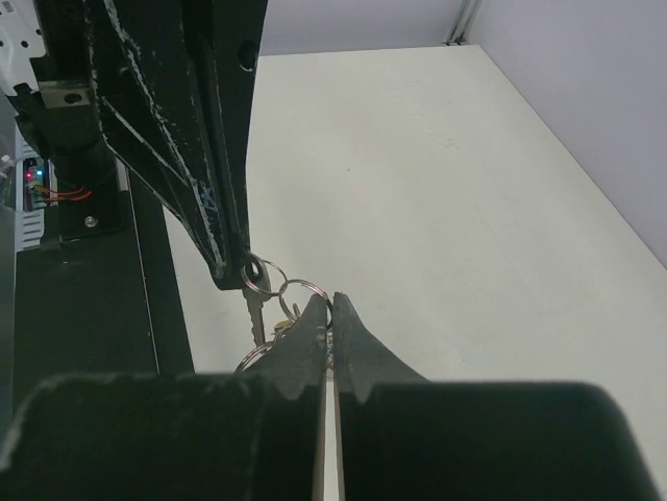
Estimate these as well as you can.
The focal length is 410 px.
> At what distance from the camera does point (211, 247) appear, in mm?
That's 160 mm.
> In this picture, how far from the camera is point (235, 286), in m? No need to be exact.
0.17 m, roughly.
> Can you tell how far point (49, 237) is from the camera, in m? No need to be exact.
I'd estimate 0.48 m.
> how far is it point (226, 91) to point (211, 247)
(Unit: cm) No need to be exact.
~6 cm
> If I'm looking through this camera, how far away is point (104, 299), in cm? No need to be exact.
Somewhere near 45 cm.
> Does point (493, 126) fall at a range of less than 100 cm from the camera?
yes
